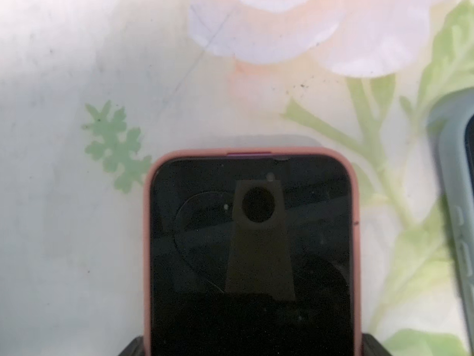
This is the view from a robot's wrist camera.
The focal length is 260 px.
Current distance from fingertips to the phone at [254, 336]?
1.2 centimetres

